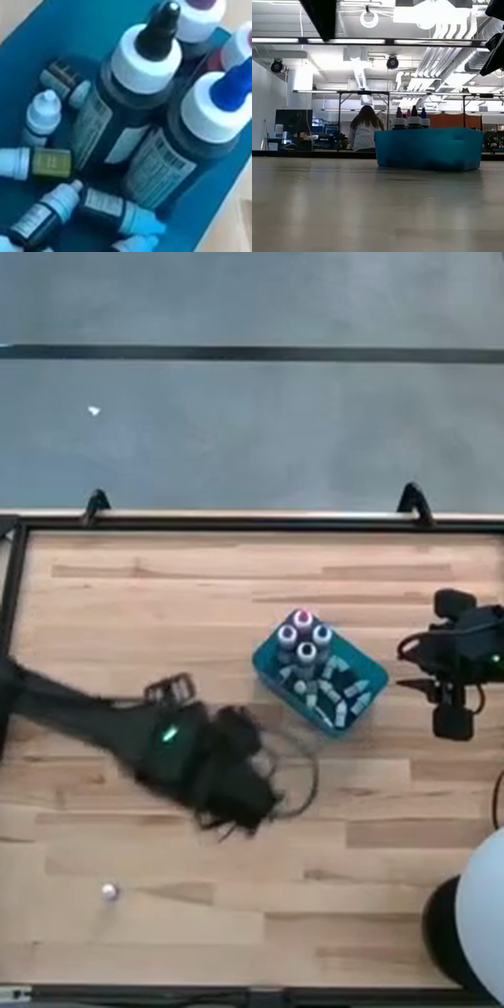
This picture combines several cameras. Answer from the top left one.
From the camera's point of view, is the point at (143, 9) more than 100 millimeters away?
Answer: yes
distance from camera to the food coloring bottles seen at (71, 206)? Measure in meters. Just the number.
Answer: 0.279
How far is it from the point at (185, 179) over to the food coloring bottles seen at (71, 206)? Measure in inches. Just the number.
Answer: 2.3
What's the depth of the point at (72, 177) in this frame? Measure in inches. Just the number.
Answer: 12.1
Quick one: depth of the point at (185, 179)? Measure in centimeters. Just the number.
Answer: 26.8
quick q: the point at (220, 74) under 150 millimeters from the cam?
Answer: no
